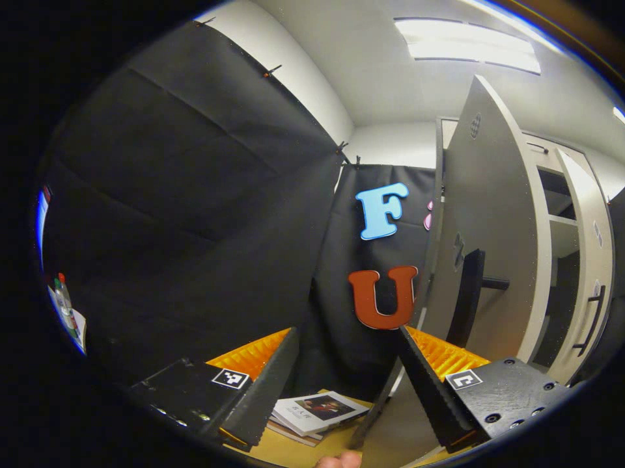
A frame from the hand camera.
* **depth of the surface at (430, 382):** 6.5 cm
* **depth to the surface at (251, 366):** 9.1 cm
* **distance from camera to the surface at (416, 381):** 8.1 cm
